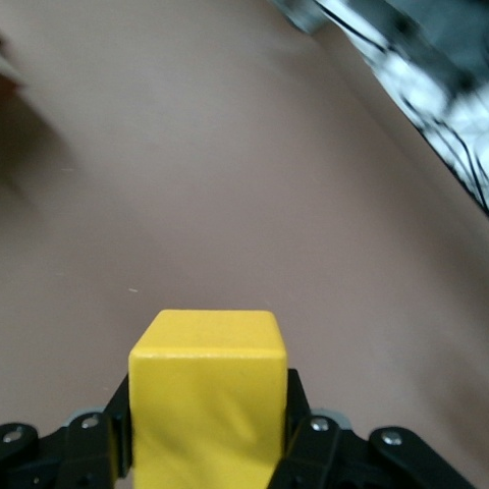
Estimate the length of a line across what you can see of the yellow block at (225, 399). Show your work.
True size ≈ 5.1 cm
Edge pixels: (130, 399), (285, 399)
Size in the image = 285 − 130 = 155 px
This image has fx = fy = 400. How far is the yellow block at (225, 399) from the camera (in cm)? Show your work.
Depth = focal length × true size / size in the image = 400 × 5.1 / 155 = 13.2 cm
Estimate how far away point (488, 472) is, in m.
0.609
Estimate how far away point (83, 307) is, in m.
0.549
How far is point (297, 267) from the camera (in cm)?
56.6
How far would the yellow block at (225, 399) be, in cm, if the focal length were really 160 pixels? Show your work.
Depth = focal length × true size / size in the image = 160 × 5.1 / 155 = 5.3 cm
